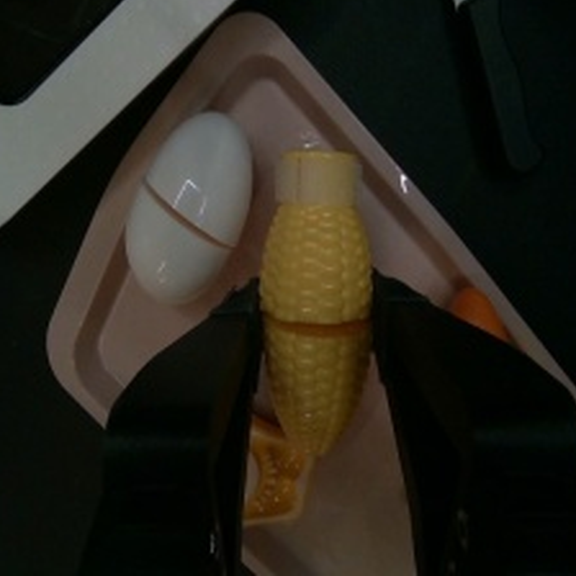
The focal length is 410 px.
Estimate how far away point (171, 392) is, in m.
0.078
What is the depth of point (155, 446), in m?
0.070
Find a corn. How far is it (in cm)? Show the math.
Pixel: (315, 366)
Endpoints: (263, 303), (369, 303)
Apparent size = 369 - 263 = 106 px
Physical size: about 3.3 cm
Depth = focal length * physical size / apparent size = 410 * 3.3 / 106 = 12.8 cm
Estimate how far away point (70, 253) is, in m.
0.179
